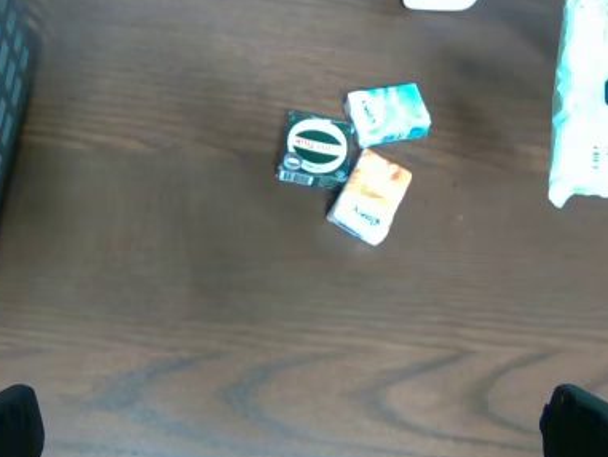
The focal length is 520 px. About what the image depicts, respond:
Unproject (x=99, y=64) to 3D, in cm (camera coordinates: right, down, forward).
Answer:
(-20.0, -16.0, 50.0)

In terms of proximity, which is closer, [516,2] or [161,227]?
[161,227]

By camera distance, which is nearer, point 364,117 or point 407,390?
point 407,390

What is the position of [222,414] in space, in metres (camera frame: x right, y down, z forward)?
(-0.065, 0.149, 0.410)

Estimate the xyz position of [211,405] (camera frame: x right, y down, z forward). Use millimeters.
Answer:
(-74, 141, 411)

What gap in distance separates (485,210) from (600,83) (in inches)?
9.26

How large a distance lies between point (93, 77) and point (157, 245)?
183 millimetres

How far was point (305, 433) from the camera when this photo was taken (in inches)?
16.37

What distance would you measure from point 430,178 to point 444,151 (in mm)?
37

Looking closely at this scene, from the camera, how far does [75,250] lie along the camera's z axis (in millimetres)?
435

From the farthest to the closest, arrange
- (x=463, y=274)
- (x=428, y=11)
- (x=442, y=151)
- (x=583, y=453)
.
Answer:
(x=428, y=11) > (x=442, y=151) > (x=463, y=274) > (x=583, y=453)

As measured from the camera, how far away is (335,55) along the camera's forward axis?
0.549 metres

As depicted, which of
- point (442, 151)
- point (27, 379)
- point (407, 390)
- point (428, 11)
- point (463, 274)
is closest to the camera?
point (27, 379)

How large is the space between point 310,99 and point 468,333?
0.270 meters

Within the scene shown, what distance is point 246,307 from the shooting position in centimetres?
44.3

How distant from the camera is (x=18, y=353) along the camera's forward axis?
400mm

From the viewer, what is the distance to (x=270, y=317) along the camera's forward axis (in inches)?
17.45

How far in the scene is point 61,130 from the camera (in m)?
0.470

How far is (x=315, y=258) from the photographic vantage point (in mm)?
468

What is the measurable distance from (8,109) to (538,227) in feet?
1.607

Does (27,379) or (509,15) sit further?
(509,15)

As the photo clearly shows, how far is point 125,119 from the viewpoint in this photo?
19.06 inches

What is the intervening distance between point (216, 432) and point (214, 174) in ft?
0.733
